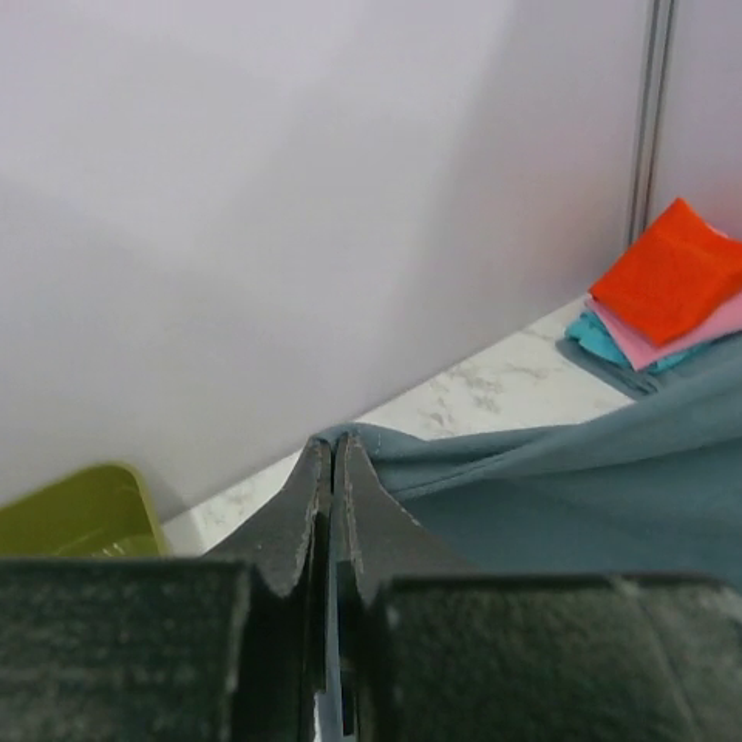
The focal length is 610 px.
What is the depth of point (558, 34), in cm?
82.5
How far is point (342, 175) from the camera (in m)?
0.780
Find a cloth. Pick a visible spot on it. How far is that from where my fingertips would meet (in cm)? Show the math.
Where the fingertips would meet: pixel (332, 449), depth ≈ 14.9 cm
Cloth: pixel (682, 269), depth ≈ 89.0 cm
Ahead = object depth - fingertip depth = 89.0 - 14.9 = 74.1 cm
Right of the fingertips ≈ 50.9 cm
Down from the fingertips ≈ -17.3 cm
Distance = √(ahead² + right² + down²) = √(74.1² + 50.9² + (-17.3)²) = 91.5 cm
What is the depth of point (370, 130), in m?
0.766
